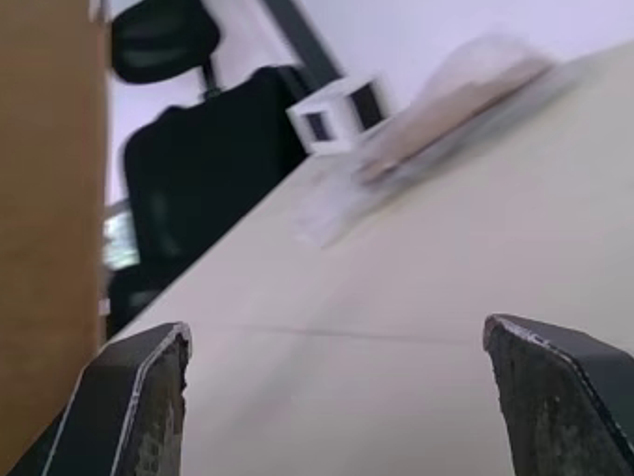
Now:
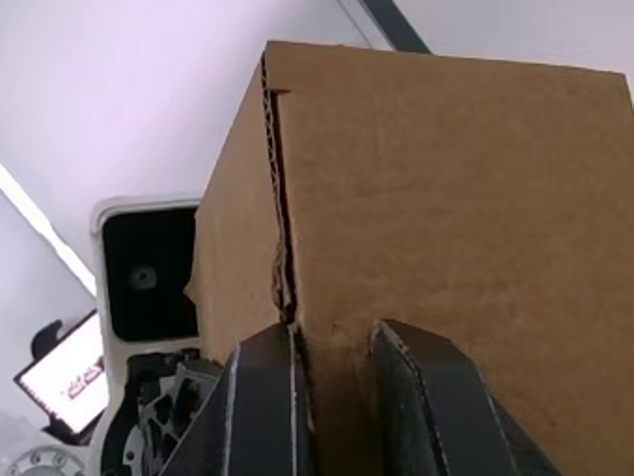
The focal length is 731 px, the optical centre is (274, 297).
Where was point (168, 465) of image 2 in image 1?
on the gripper
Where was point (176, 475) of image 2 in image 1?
on the gripper
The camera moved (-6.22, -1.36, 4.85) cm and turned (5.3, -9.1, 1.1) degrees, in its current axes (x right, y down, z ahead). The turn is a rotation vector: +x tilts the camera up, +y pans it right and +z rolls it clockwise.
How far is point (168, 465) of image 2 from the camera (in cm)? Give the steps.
In image 1: it moves with the camera, so can't triangulate
Depth ≈ 6.8 cm
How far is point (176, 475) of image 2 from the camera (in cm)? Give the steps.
In image 1: it moves with the camera, so can't triangulate
Depth ≈ 6.7 cm
